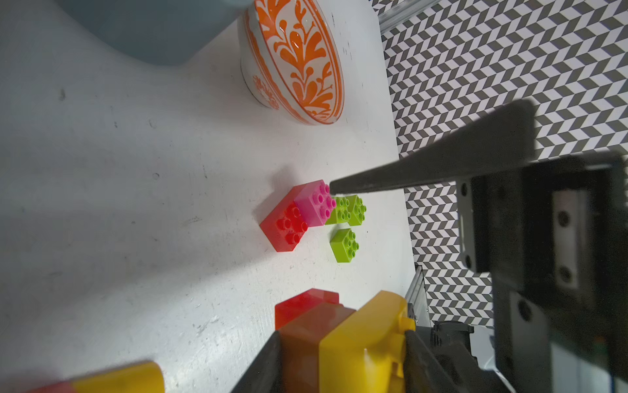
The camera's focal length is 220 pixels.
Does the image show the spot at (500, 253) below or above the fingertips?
Above
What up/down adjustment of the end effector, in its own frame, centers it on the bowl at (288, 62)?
Up: 11.5 centimeters
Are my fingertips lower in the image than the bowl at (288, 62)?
Yes
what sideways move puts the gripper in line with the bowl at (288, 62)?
Left: 4.6 centimeters
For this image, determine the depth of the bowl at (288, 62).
22.6 centimeters
